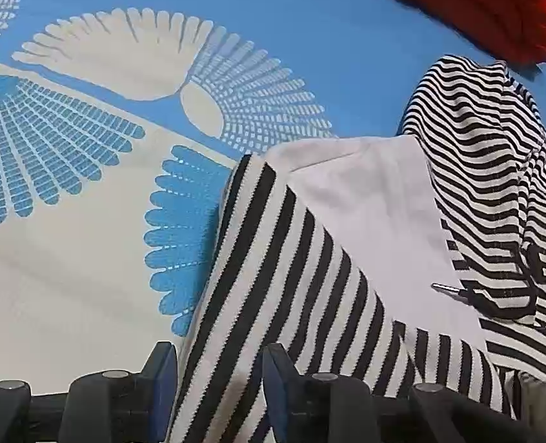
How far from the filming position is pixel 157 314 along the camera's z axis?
251 millimetres

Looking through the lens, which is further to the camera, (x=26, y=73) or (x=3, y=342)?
(x=26, y=73)

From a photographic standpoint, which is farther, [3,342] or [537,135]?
[537,135]

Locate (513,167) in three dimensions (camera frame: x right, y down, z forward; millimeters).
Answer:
(226, -51, 409)

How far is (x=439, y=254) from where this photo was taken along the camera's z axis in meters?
0.34

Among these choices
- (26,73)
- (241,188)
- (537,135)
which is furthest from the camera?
(537,135)

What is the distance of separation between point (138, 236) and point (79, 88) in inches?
5.25

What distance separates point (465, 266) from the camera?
34.5cm

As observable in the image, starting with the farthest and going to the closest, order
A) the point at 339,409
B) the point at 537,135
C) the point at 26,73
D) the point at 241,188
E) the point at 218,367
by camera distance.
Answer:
the point at 537,135 > the point at 26,73 > the point at 241,188 > the point at 218,367 > the point at 339,409

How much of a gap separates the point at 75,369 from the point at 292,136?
0.23 metres

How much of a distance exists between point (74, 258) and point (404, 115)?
0.33 metres

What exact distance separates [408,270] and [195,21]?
0.29m

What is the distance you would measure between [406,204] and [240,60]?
0.19m

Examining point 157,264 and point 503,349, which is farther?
point 503,349

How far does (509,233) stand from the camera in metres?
0.37

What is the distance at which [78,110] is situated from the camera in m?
0.31

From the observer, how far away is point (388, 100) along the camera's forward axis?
0.45 m

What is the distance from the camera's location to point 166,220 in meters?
0.29

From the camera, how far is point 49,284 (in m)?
0.24

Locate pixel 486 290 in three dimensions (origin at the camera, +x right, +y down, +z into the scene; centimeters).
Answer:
(16.4, 5.1, 33.9)

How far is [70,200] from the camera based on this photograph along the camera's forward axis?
0.27 metres

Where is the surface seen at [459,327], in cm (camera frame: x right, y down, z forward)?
(13.0, 7.2, 30.9)

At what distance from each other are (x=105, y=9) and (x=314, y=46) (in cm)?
20.7
